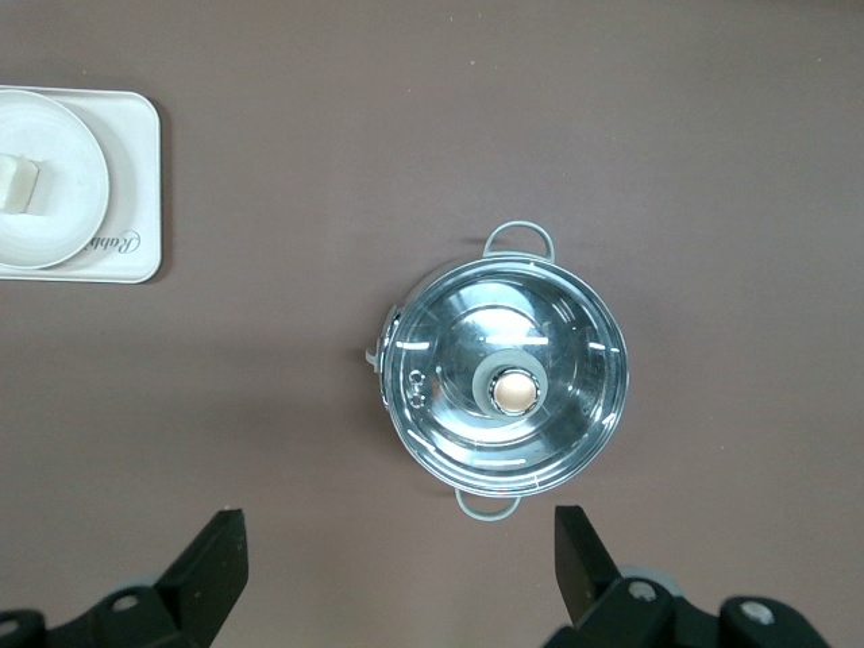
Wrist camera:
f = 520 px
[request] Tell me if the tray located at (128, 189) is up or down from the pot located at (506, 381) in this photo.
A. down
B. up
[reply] B
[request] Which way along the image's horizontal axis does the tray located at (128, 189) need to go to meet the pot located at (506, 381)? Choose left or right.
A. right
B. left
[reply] A
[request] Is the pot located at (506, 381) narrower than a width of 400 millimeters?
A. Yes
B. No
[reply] A
